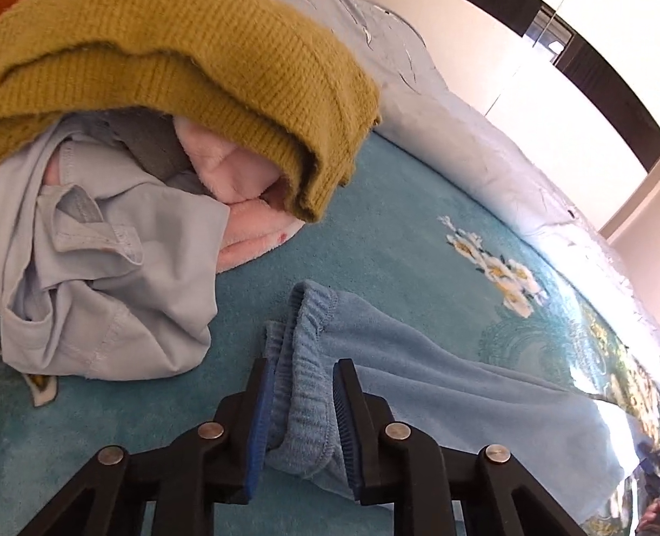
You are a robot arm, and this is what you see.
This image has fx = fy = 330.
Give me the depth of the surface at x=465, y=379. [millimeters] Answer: about 241 millimeters
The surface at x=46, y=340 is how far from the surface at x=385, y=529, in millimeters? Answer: about 206 millimeters
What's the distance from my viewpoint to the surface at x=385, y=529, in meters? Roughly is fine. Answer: about 0.15 meters
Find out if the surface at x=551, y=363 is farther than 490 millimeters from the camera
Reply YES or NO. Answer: NO
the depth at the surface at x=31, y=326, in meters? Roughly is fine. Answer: about 0.09 meters
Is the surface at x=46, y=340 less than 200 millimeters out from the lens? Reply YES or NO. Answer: YES
